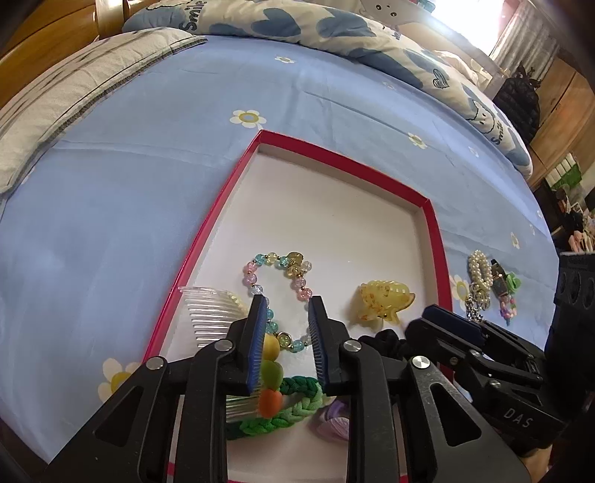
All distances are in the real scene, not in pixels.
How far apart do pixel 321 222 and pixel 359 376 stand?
155 millimetres

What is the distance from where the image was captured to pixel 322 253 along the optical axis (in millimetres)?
188

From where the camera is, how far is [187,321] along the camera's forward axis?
13.2 centimetres

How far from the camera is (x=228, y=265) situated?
162 mm

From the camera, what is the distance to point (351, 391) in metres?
0.065

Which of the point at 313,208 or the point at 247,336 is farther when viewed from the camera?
the point at 313,208

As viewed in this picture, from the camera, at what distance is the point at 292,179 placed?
0.222 metres

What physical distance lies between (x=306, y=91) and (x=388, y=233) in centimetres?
29.4

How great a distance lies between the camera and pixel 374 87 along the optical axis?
0.460 metres

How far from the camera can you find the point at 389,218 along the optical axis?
232 millimetres

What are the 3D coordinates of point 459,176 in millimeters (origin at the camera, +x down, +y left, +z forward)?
(-137, -345, 349)

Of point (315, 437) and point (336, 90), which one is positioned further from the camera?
point (336, 90)

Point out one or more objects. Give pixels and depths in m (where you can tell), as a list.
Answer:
- green braided band (290, 403)
- black scrunchie (383, 340): 0.141 m
- clear hair comb (208, 310)
- purple hair tie (335, 418)
- red-rimmed tray (433, 238): 0.212 m

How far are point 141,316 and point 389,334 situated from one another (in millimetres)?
174

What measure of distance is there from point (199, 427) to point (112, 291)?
5.29 inches

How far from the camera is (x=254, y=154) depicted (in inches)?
8.81

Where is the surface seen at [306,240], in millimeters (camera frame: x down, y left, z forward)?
(-3, -16, 190)

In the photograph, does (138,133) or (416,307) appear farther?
(138,133)
